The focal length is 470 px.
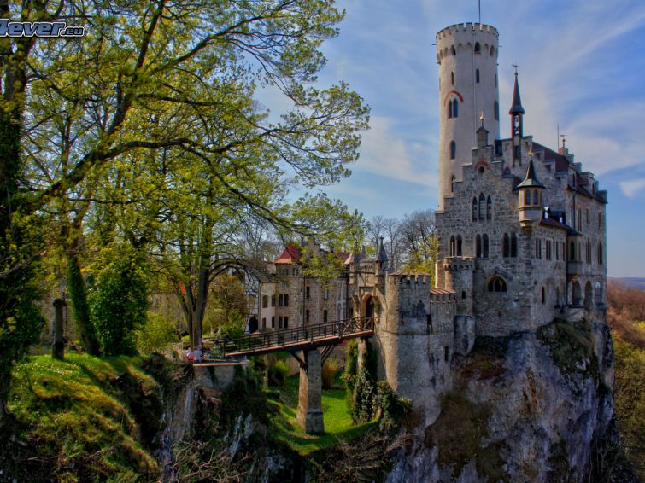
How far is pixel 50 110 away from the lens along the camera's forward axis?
11552 millimetres

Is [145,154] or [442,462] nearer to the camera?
[145,154]

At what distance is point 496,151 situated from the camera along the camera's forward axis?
34.3 meters

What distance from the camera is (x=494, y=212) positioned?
3033 centimetres

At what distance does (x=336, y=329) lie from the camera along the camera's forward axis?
29.1m

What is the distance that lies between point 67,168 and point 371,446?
20377 millimetres

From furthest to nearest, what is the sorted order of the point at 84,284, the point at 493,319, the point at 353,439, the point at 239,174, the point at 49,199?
the point at 493,319 > the point at 353,439 > the point at 84,284 > the point at 239,174 > the point at 49,199

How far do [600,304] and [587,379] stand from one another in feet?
34.5

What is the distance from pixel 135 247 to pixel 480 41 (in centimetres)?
3214

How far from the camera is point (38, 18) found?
951 cm

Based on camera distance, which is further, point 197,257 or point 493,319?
point 493,319

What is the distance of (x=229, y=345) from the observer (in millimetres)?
23694

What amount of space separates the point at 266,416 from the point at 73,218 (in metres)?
12.3

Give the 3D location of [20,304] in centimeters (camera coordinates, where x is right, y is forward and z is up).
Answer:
(-688, 1063, -143)

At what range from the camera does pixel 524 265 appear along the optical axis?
29372 millimetres

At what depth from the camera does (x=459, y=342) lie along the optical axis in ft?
97.0

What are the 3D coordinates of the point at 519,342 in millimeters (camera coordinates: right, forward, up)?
(12217, 29335, -6273)

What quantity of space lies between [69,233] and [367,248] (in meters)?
8.70

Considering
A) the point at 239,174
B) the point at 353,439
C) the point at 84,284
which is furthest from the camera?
the point at 353,439

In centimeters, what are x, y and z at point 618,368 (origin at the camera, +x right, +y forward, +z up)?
(2756, 4419, -1180)

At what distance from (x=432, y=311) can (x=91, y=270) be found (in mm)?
19827

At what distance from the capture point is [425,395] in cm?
2699
